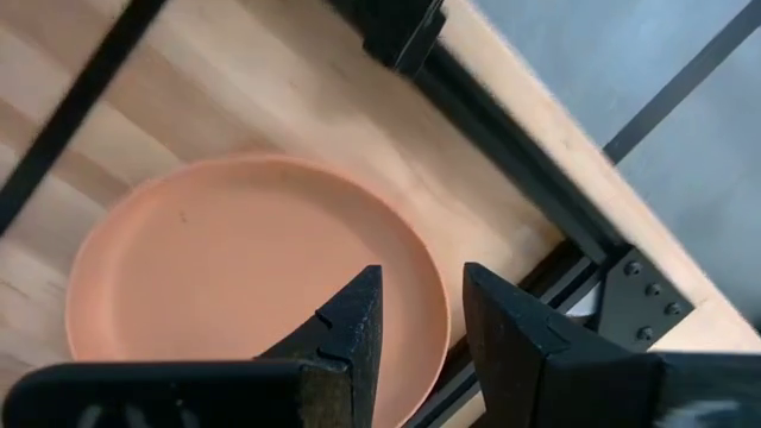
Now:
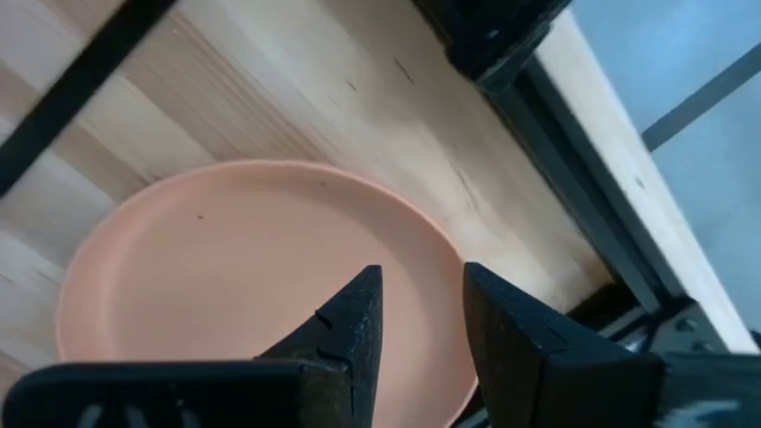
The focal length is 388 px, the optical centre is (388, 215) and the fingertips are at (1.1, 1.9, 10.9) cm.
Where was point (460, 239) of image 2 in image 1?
[413, 214]
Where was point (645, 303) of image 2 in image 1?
[590, 253]
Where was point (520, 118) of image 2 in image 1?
[441, 96]
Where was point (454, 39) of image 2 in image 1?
[369, 34]
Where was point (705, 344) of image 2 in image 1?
[655, 285]
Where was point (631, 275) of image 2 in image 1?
[576, 230]
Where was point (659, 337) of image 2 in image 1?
[610, 282]
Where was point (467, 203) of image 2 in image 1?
[414, 179]
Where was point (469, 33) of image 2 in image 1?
[379, 26]
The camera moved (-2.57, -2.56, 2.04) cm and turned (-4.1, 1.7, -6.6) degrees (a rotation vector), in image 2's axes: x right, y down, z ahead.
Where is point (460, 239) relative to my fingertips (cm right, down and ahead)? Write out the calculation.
Same point in image 1: (413, 214)
Lens distortion: small
Without the rotation = (413, 214) rotated by (4.1, -1.7, 6.6) degrees = (403, 188)
Parallax in x = 403 - 460 = -57 px
Pixels from centre = 403 - 388 = 15 px
Depth = (focal length * move right - pixels from centre * move ahead) / parallax = (388 * (-2.57) - 15 * 2.04) / (-57) = (-997.16 - 30.6) / (-57) = -1027.76 / (-57) = 18.0 cm
Right of the camera = (x - centre x) * depth / focal length = (460 - 388) * 18.0 / 388 = 3.3 cm
Down from the camera = (y - centre y) * depth / focal length = (239 - 215) * 18.0 / 388 = 1.1 cm
From the fingertips = (right, down, depth) - fingertips = (3.3, 1.1, 18.0) - (1.1, 1.9, 10.9) = (2.2, -0.8, 7.1) cm
Would closing now pinch that exact spot? no
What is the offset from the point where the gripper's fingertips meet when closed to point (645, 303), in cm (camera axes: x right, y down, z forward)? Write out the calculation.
Same point in image 1: (590, 253)
Lens distortion: small
Without the rotation = (590, 253) rotated by (4.1, -1.7, 6.6) degrees = (570, 247)
Parallax in x = 570 - 645 = -75 px
Pixels from centre = 570 - 388 = 182 px
Depth = (focal length * move right - pixels from centre * move ahead) / parallax = (388 * (-2.57) - 182 * 2.04) / (-75) = (-997.16 - 371.28) / (-75) = -1368.44 / (-75) = 18.2 cm
Right of the camera: about 12.2 cm
Down from the camera: about 4.2 cm
From the fingertips = (right, down, depth) - fingertips = (12.2, 4.2, 18.2) - (1.1, 1.9, 10.9) = (11.1, 2.3, 7.3) cm
Would closing now pinch that exact spot? no
